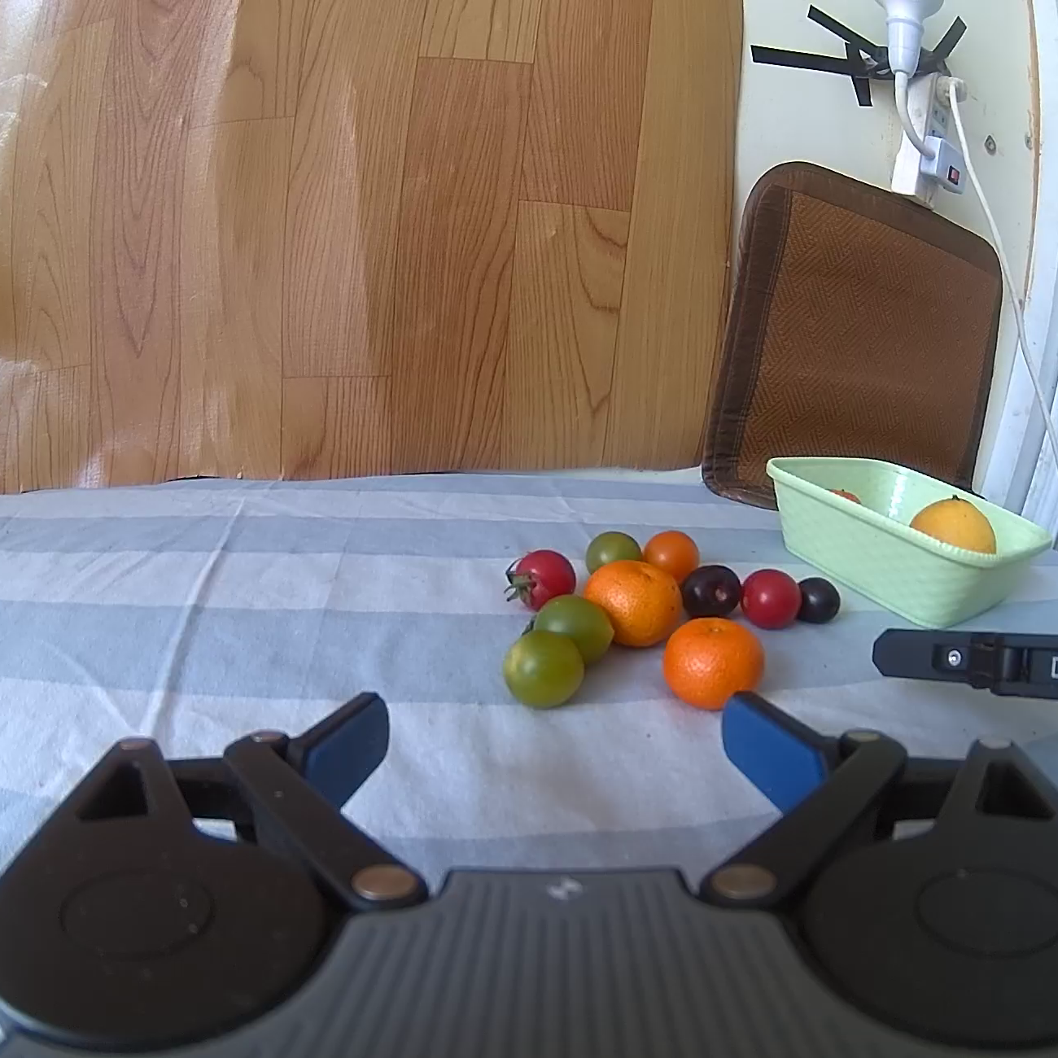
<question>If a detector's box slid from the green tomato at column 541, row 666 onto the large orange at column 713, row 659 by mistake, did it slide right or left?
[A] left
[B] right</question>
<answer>B</answer>
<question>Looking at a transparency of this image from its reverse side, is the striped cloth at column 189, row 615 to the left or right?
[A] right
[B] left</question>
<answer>A</answer>
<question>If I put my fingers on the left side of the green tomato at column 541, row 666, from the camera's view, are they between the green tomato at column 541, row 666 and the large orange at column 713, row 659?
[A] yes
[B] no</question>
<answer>B</answer>
